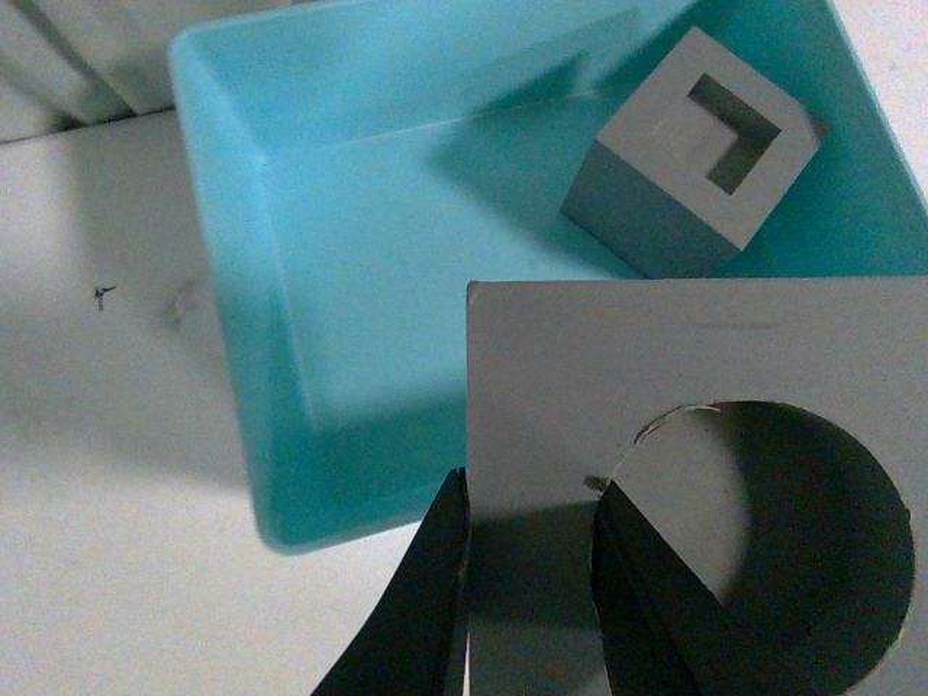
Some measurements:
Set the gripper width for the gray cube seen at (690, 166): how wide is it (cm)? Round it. It measures about 9 centimeters.
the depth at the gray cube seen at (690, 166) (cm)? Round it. Roughly 29 centimeters.
